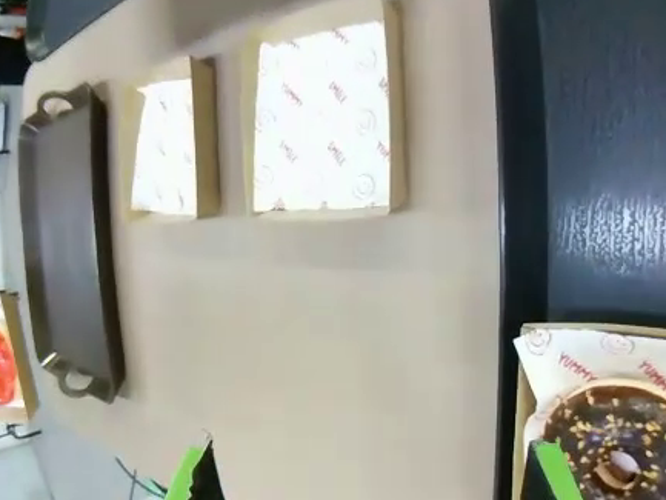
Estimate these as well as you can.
Input: What is the depth value of the chocolate donut @ (620, 460)?
Output: Approx. 24.3 centimeters
Input: How far does point (40, 482) lie from the point of view of this shot?
Output: Approx. 367.2 centimeters
Input: Let me know the depth of point (280, 476).
Output: Approx. 47.2 centimeters
